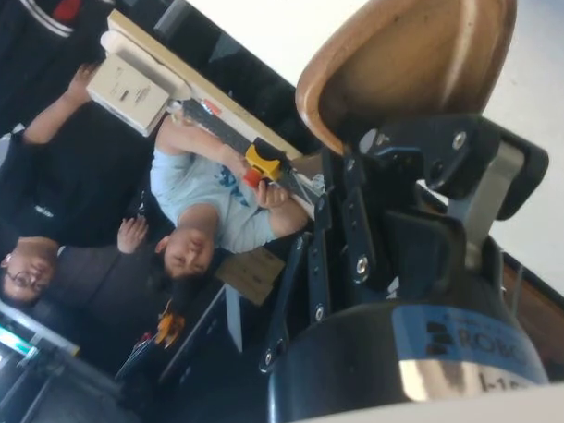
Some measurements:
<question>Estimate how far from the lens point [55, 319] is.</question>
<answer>4.01 metres.</answer>
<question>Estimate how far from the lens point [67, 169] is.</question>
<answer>1.90 metres.</answer>
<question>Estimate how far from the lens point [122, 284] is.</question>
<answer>4.16 metres.</answer>
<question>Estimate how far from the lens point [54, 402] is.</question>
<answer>3.47 metres.</answer>
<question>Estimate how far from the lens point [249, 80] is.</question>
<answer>1.66 metres.</answer>
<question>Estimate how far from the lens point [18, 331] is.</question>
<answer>3.76 metres.</answer>
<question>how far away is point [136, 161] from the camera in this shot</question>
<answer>1.96 metres.</answer>
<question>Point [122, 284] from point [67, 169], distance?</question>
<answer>2.40 metres.</answer>
